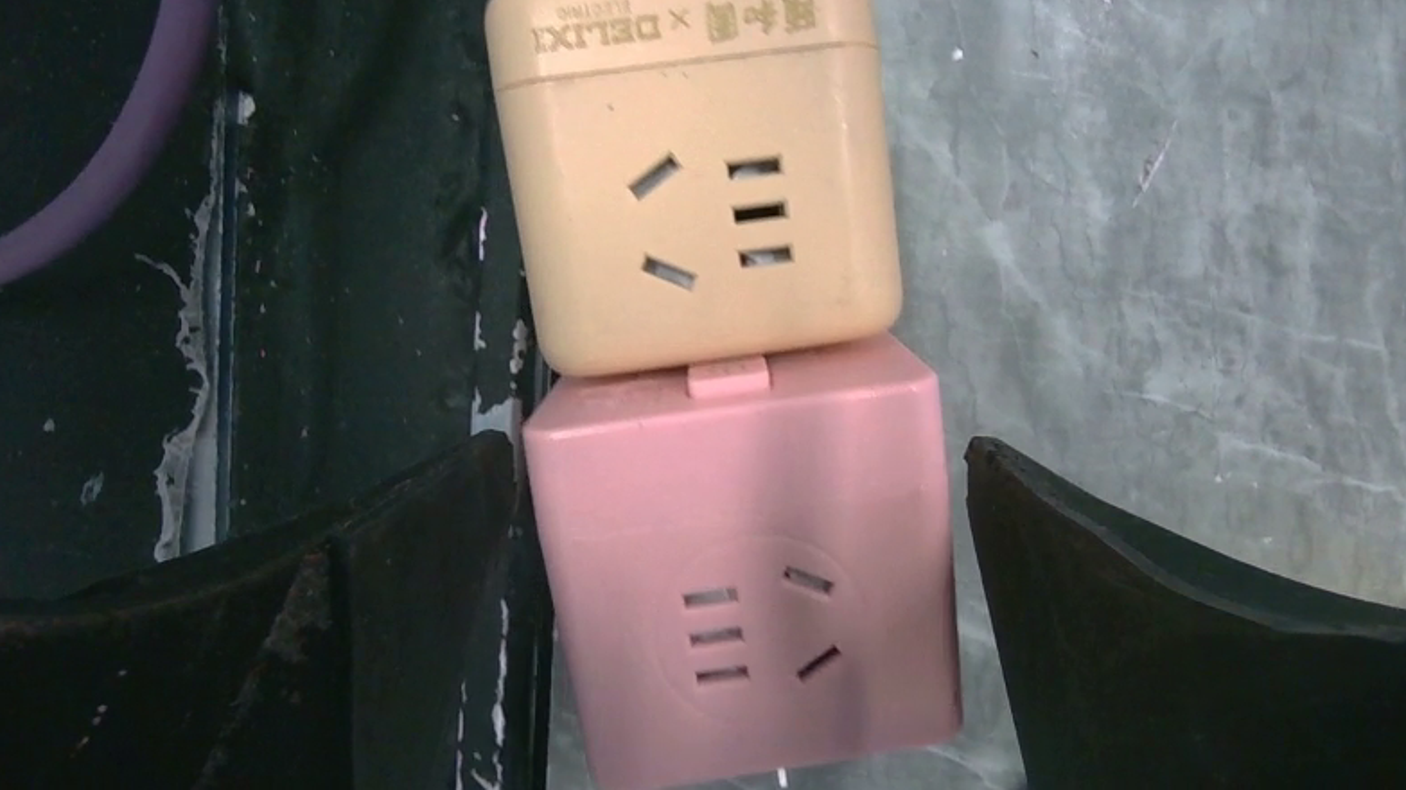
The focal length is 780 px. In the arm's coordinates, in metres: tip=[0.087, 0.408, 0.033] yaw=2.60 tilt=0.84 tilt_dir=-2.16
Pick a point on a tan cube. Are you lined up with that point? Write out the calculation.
Tan cube: at (692, 162)
Where the gripper would land if it went straight down: (736, 453)
Error right in the image ~ -0.007 m
Error up in the image ~ 0.047 m
Image right, in the arm's axes = (cos(yaw), sin(yaw)) = (cos(2.60), sin(2.60)) = (-0.857, 0.516)
Image up, in the arm's axes = (-sin(yaw), cos(yaw)) = (-0.516, -0.857)
Move = error right * image right + error up * image up = -0.007 * (-0.857, 0.516) + 0.047 * (-0.516, -0.857) = (-0.018, -0.044) m
New position = tip + move = (0.087, 0.408) + (-0.018, -0.044) = (0.069, 0.364) m
Distance to move = sqrt((-0.018)**2 + (-0.044)**2) = 0.048 m
Lined up (within 0.02 m)? 0.048 >= 0.02, so no
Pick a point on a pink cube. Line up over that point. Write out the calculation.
Pink cube: at (746, 575)
Where the gripper would land if it went straight down: (736, 453)
Error right in the image ~ 0.001 m
Error up in the image ~ -0.011 m
Image right, in the arm's axes = (cos(yaw), sin(yaw)) = (cos(2.60), sin(2.60)) = (-0.857, 0.516)
Image up, in the arm's axes = (-sin(yaw), cos(yaw)) = (-0.516, -0.857)
Move = error right * image right + error up * image up = 0.001 * (-0.857, 0.516) + (-0.011) * (-0.516, -0.857) = (0.005, 0.010) m
New position = tip + move = (0.087, 0.408) + (0.005, 0.010) = (0.092, 0.418) m
Distance to move = sqrt(0.005**2 + 0.010**2) = 0.011 m
Lined up before moving (within 0.02 m)? 0.011 < 0.02, so yes
